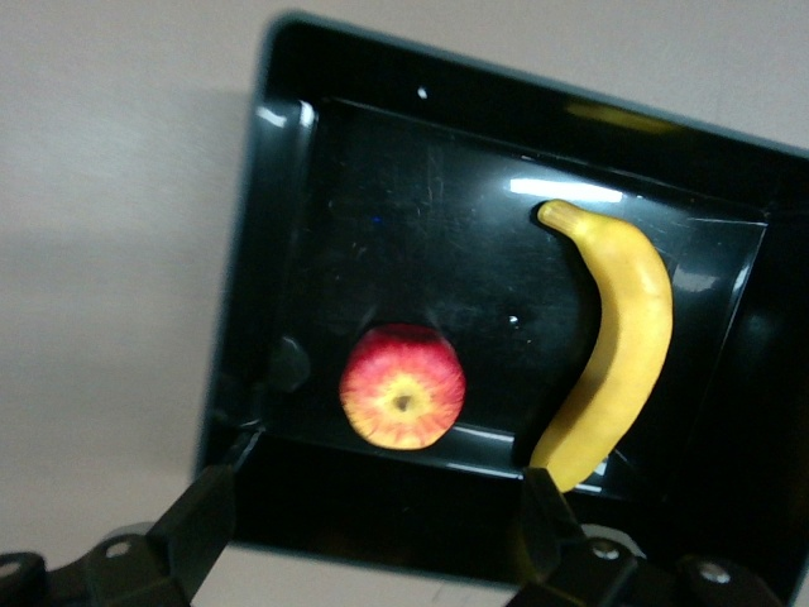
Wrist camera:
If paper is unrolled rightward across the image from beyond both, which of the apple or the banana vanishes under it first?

The apple.

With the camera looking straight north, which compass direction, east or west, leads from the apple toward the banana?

East.

